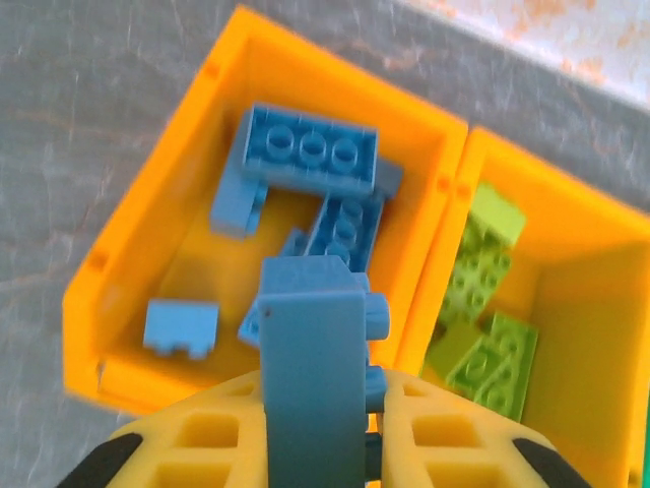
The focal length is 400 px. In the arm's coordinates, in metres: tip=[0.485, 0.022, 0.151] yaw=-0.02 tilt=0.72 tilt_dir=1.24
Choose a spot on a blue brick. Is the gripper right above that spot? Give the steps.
Blue brick: at (311, 336)
Spot straight below the gripper: (325, 392)
Gap right in the image ≈ -0.009 m
Gap up in the image ≈ 0.013 m
Image right, in the arm's axes = (cos(yaw), sin(yaw)) = (cos(-0.02), sin(-0.02)) = (1.000, -0.020)
Image up, in the arm's axes = (-sin(yaw), cos(yaw)) = (0.020, 1.000)
Move = gap right × image right + gap up × image up = -0.009 × (1.000, -0.020) + 0.013 × (0.020, 1.000) = (-0.009, 0.013) m
Goal = tip + move = (0.485, 0.022) + (-0.009, 0.013) = (0.476, 0.035) m
Length of the move = √((-0.009)² + 0.013²) = 0.016 m
Lined up (within 0.02 m)? 0.016 < 0.02, so yes
